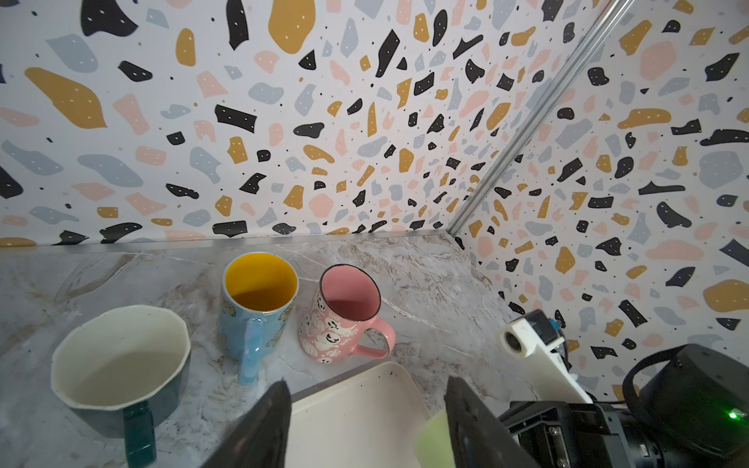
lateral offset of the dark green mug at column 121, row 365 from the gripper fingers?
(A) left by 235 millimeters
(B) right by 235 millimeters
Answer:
A
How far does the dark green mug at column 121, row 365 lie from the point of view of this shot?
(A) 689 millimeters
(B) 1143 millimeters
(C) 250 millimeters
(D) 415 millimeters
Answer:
C
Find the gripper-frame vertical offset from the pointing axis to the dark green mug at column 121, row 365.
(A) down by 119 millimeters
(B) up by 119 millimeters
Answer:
A
